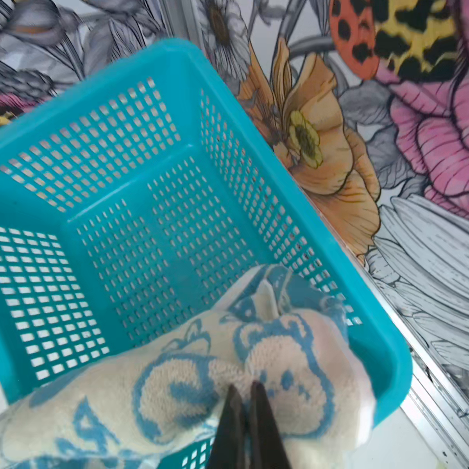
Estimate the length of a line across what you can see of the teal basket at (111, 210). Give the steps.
True span ≈ 26.1 cm
Edge pixels: (5, 396), (306, 199)
Span in pixels = √((306 − 5)² + (396 − 199)²) = 360 px
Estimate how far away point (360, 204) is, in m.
0.278
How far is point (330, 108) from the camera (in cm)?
23.2
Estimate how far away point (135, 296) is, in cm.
30.4
